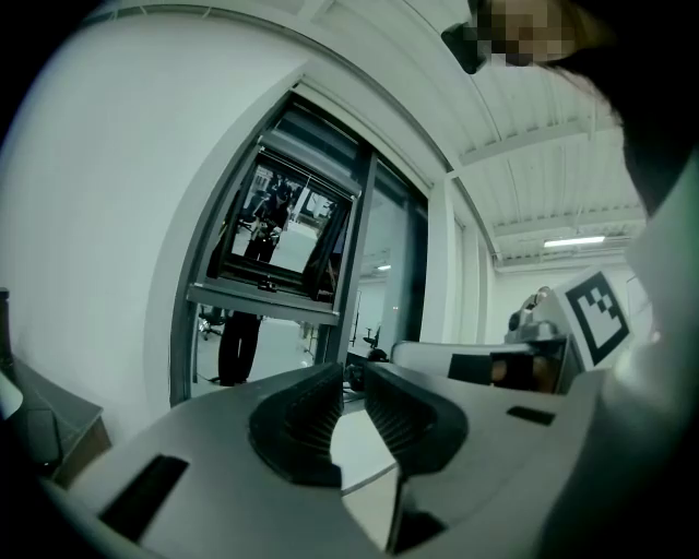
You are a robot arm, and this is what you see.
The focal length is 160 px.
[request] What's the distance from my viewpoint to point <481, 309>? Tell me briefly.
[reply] Point <481, 309> sits 7.8 feet from the camera.
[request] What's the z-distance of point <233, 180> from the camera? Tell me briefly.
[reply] The distance between the lens and point <233, 180> is 2.0 feet.
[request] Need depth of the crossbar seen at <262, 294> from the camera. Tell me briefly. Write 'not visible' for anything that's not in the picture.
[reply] Seen from the camera, the crossbar seen at <262, 294> lies at a depth of 2.3 feet.
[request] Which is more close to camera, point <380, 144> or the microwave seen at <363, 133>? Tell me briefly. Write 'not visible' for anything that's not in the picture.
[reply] not visible
